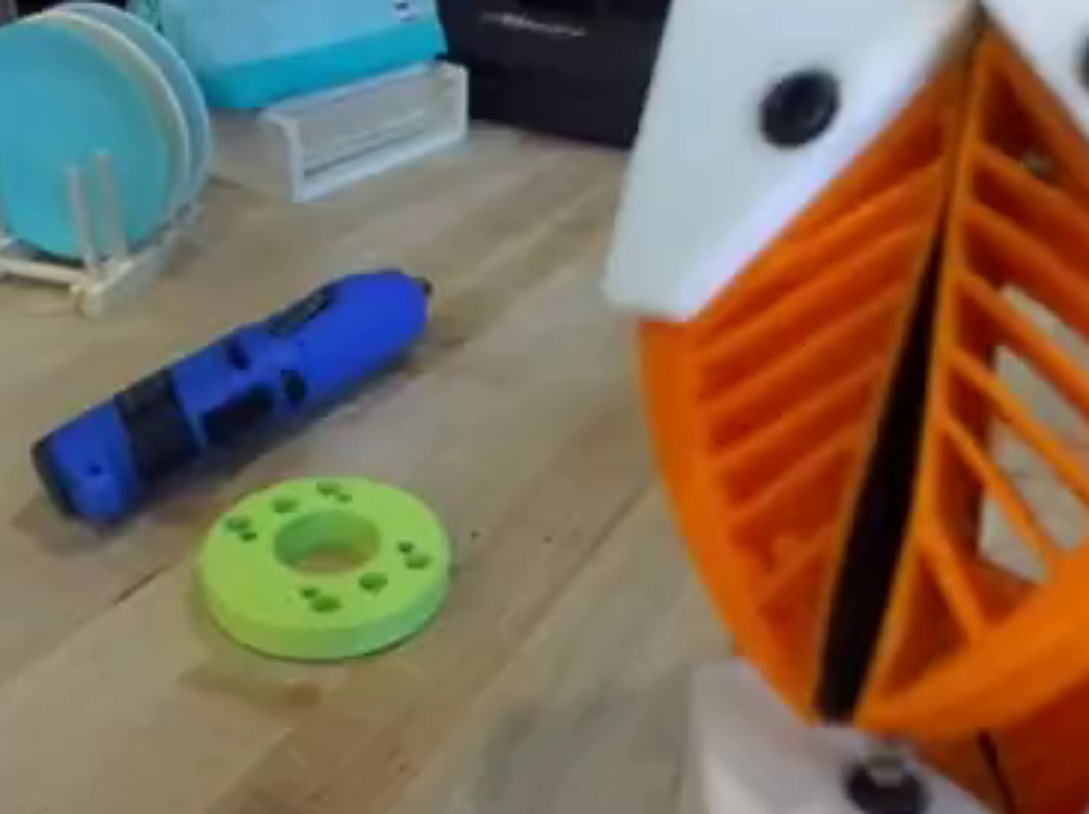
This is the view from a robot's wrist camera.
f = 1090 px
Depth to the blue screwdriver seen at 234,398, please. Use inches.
About 17.7 in.
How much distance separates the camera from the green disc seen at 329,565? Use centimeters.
Its depth is about 41.3 cm.
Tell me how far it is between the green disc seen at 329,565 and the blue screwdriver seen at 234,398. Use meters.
It comes to 0.092 m.
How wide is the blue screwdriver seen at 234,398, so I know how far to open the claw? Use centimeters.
Approximately 4.5 cm.
